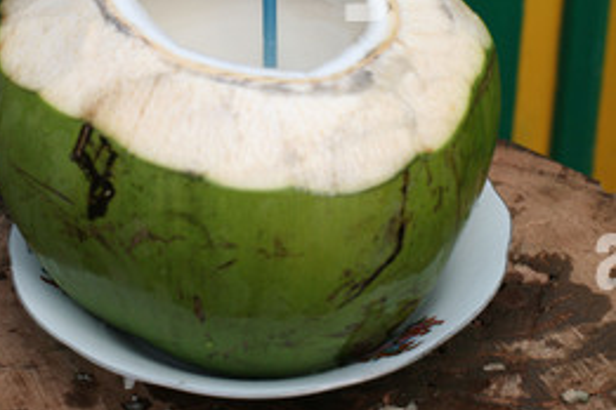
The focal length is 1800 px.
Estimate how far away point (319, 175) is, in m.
0.60
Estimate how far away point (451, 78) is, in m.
0.64
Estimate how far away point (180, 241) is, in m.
0.59
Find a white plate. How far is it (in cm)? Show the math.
Pixel: (171, 373)
Endpoints: (53, 335), (492, 298)
Span in pixels = sqrt((492 - 53)^2 + (335 - 298)^2) = 441 px
Physical span ≈ 16.0 cm
Distance from the camera = focal length * physical span / span in pixels = 1800 * 16.0 / 441 = 65.3 cm
